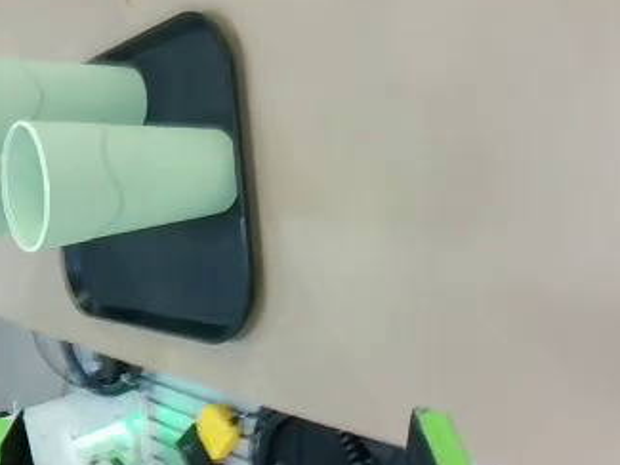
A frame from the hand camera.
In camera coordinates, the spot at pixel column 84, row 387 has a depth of 99.0 centimeters.
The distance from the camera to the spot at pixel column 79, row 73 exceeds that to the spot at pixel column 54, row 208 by 15.2 centimeters.
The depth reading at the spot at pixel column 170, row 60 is 56.2 centimeters.
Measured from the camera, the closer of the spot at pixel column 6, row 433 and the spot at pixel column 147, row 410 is the spot at pixel column 6, row 433.
